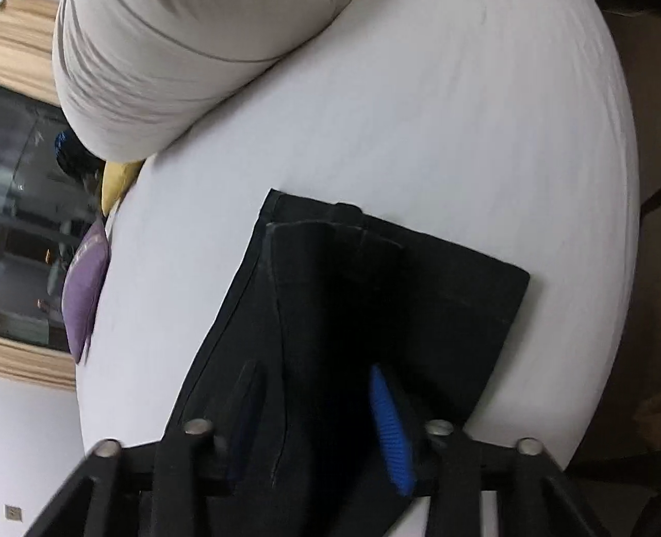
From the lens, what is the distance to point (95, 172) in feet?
6.65

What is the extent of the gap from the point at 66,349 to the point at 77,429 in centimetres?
84.3

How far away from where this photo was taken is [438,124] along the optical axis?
0.16 meters

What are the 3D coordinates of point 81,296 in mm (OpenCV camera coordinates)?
(-831, 84, 825)

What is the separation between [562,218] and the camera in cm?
10.4

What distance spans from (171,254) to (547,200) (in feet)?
1.34

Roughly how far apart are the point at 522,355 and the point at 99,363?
90.5 centimetres

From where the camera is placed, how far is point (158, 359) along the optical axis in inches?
13.05

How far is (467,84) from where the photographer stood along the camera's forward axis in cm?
15.1

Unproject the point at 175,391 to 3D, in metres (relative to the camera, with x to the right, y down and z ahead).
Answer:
(-0.157, 0.125, 0.280)

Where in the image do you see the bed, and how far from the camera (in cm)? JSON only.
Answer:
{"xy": [468, 108], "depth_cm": 14.7}

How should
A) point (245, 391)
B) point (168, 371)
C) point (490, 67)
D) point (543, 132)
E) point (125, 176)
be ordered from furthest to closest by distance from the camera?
1. point (125, 176)
2. point (168, 371)
3. point (490, 67)
4. point (543, 132)
5. point (245, 391)

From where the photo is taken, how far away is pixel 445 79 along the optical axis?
0.16 metres

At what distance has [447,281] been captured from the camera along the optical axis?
0.423ft

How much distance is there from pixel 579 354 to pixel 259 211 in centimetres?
23.7

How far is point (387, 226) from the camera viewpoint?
0.515 ft

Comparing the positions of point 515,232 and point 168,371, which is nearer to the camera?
point 515,232

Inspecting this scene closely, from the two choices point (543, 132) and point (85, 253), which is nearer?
point (543, 132)
